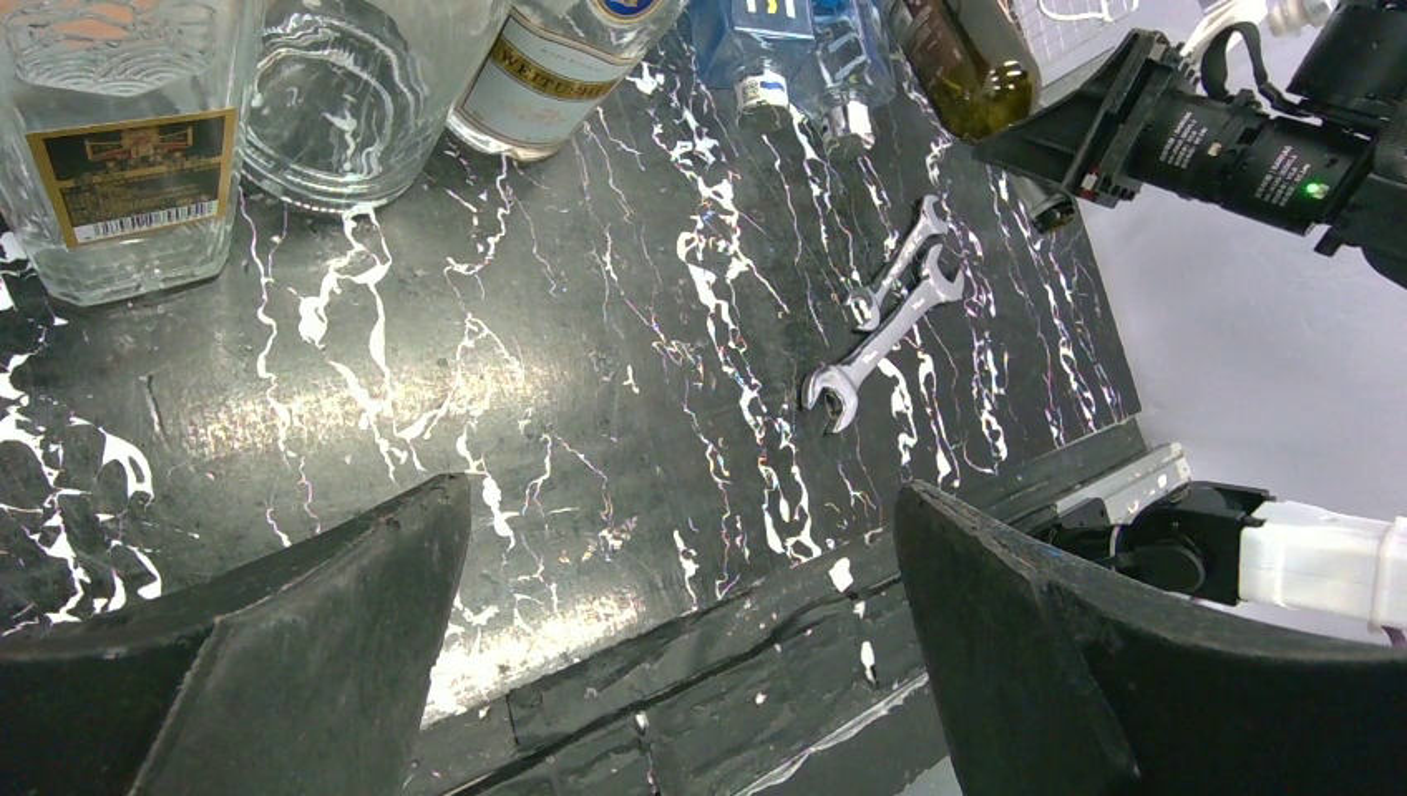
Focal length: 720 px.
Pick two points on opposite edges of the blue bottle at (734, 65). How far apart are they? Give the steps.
True size ~ 6.8 cm
Edge pixels: (696, 65), (800, 65)
Size in the image = 800 - 696 = 104 px
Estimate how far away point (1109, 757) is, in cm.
7.4
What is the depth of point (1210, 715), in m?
0.06
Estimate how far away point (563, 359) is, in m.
0.38
